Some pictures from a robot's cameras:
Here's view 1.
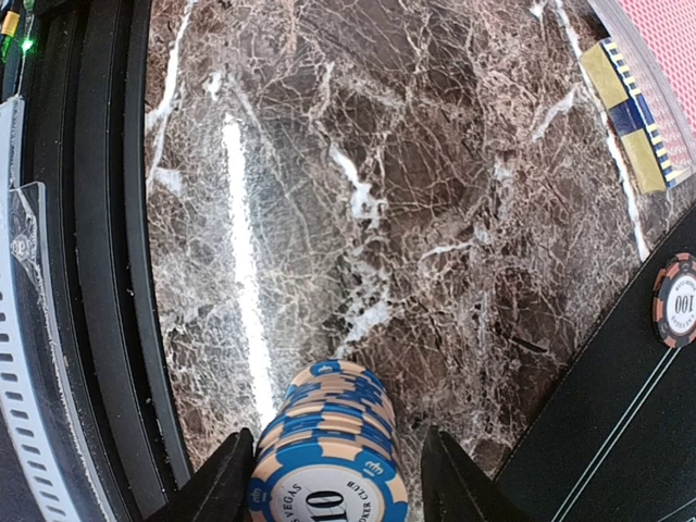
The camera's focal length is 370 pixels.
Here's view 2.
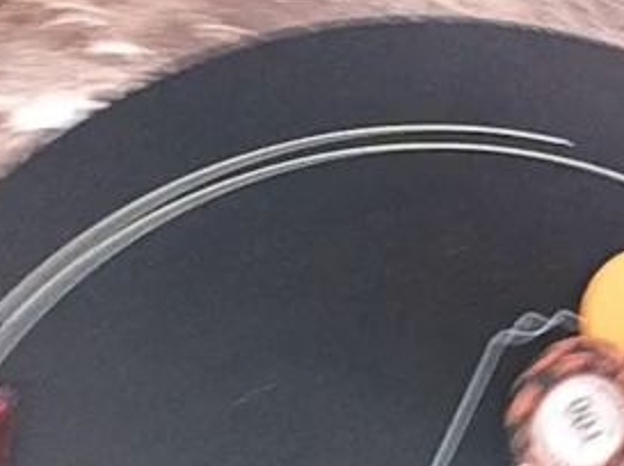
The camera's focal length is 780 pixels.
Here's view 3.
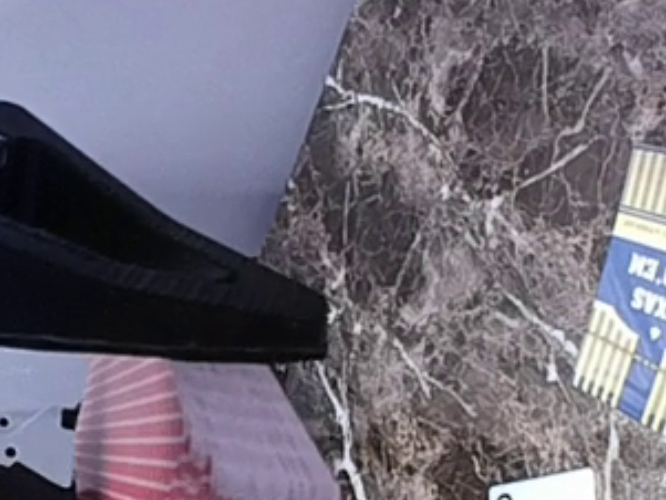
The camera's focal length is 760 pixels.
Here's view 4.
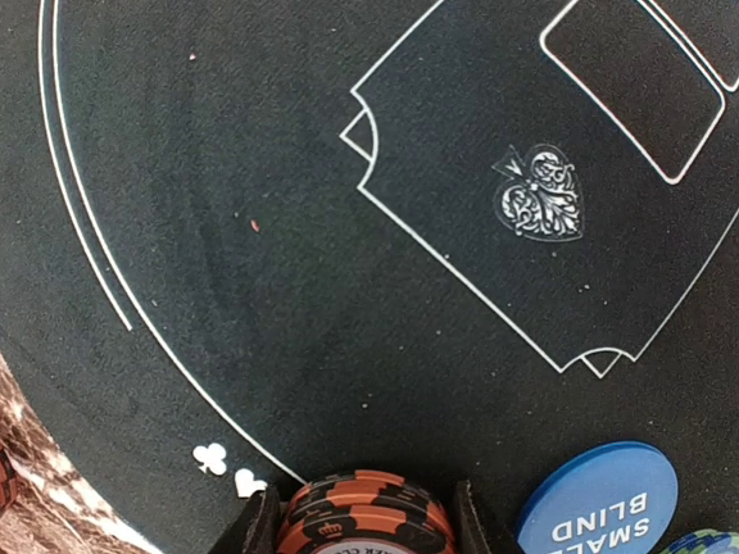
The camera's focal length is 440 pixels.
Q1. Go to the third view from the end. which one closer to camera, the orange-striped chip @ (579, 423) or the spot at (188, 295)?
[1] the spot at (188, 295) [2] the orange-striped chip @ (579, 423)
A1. 2

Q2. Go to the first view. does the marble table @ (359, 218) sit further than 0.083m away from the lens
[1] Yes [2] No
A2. 1

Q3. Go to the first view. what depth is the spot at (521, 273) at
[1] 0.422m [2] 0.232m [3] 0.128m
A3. 3

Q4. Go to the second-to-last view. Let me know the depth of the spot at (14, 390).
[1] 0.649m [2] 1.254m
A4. 1

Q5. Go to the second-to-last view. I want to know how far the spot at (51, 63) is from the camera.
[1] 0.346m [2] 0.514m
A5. 2

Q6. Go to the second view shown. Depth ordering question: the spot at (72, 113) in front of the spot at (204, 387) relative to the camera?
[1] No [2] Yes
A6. 1

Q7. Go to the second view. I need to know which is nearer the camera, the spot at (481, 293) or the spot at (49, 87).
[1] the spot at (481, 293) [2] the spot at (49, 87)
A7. 1

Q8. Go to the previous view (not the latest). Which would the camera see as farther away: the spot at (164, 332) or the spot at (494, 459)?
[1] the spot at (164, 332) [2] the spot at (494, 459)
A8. 2

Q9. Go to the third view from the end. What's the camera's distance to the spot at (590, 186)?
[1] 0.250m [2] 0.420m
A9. 1

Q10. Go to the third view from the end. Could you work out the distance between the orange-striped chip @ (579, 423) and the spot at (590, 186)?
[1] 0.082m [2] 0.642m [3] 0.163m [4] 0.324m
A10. 1

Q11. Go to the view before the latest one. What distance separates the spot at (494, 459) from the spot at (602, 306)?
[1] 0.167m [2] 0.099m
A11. 2

